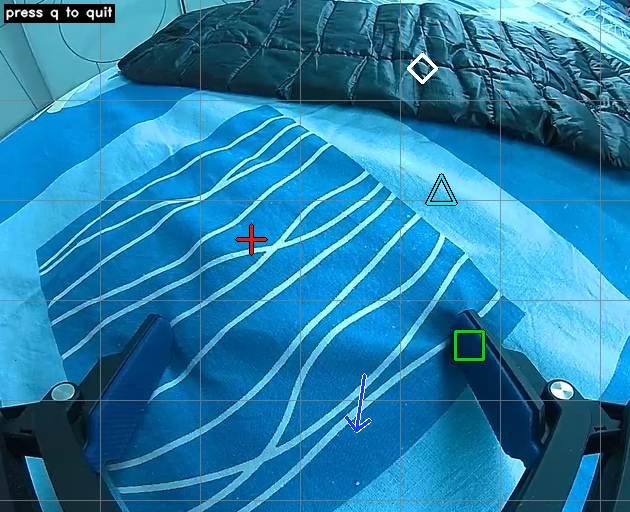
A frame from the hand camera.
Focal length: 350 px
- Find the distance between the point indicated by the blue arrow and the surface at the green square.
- ~0.041 meters.
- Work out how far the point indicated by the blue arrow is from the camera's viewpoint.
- ~0.089 meters.
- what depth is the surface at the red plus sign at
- ~0.125 meters.
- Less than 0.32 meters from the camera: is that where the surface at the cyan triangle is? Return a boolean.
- True
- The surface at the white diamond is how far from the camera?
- ~0.174 meters.
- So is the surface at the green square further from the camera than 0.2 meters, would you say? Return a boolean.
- False
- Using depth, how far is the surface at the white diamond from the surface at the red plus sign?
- ~0.141 meters.
